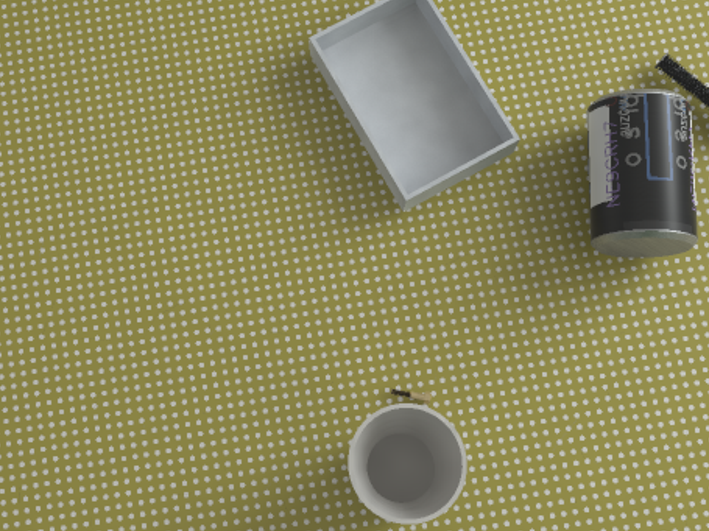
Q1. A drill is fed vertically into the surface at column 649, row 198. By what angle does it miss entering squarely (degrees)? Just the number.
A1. 7

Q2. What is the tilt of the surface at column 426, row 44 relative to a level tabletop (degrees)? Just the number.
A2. 0

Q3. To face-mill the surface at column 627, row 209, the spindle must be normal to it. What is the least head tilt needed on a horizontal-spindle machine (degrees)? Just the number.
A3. 60

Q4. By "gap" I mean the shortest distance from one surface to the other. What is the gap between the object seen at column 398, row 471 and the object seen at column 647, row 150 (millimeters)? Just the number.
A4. 175

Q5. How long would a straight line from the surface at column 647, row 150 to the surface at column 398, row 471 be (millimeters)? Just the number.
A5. 289

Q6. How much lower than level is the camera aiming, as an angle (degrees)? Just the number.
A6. 78

